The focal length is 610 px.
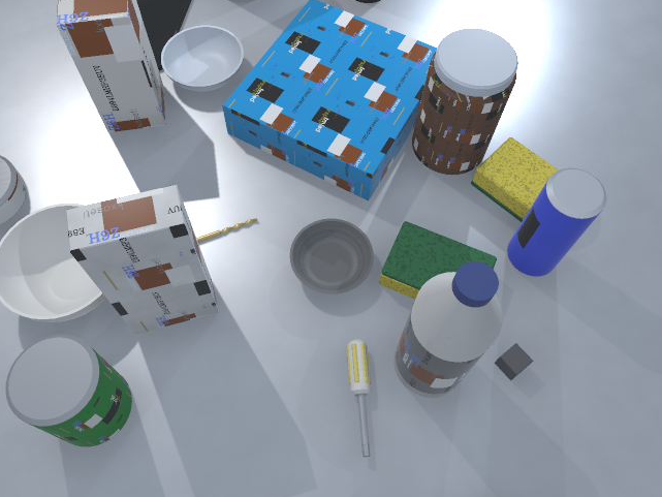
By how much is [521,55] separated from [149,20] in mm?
499

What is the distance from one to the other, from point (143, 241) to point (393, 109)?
0.35 m

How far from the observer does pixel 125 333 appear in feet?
2.01

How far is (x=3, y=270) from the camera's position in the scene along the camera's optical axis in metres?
0.60

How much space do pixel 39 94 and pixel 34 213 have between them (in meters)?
0.22

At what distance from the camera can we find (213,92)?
757 mm

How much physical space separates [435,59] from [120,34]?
1.041 ft

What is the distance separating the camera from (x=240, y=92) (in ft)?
2.26

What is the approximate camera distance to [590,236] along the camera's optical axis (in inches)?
26.71

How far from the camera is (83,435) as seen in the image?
0.52 metres

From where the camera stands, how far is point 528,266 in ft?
2.08

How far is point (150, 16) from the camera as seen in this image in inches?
31.65

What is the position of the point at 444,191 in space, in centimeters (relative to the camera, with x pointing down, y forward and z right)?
(-6.6, 70.0, 13.0)

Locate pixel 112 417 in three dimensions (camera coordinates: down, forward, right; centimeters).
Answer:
(15.0, 53.6, -19.4)

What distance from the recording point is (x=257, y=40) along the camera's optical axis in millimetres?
799

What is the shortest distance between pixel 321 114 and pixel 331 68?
6.9 centimetres

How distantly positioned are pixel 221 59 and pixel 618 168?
507 mm

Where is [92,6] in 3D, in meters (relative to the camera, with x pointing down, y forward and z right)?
(-0.239, 0.584, -0.236)
